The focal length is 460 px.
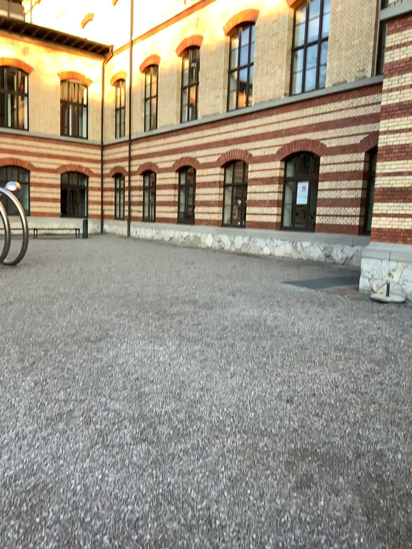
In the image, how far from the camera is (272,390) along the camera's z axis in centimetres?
393

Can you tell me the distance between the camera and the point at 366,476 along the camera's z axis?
270 centimetres

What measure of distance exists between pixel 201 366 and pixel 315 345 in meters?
1.33

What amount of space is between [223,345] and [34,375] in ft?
6.30

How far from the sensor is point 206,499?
97.4 inches

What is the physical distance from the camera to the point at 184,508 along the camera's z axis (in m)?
2.40

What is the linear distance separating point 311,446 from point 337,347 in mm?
1959

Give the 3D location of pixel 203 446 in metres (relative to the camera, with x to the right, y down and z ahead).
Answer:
(-0.01, 1.18, 3.02)

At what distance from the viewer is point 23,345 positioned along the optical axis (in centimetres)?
469

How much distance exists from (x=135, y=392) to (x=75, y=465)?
1.13 m

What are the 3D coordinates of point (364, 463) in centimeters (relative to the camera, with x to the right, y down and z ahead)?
(100, 122, 284)

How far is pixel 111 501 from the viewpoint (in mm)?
2434

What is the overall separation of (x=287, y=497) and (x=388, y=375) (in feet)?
7.07

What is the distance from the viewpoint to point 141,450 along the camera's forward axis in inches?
116

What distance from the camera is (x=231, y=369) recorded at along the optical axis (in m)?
4.36

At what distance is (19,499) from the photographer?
7.96 feet

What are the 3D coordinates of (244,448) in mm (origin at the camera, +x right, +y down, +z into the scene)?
(260, 1184, 2998)
